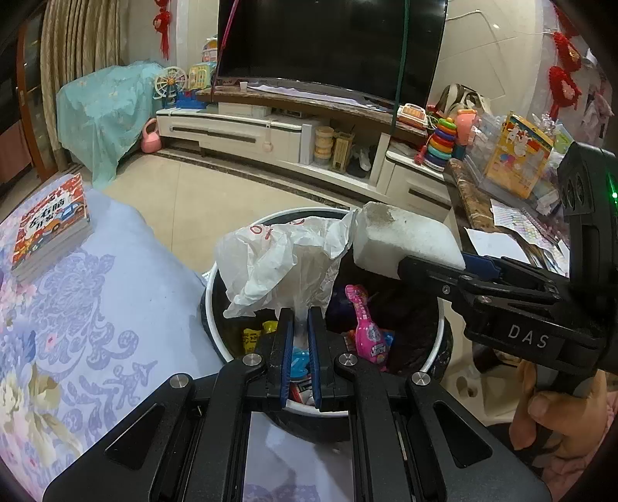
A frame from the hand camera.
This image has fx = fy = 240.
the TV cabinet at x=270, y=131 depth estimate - 1095mm
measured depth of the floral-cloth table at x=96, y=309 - 169mm
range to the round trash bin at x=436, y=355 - 152mm
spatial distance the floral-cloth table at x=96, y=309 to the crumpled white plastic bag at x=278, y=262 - 209mm
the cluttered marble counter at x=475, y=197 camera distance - 462mm
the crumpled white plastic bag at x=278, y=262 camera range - 103mm
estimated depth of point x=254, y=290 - 99mm
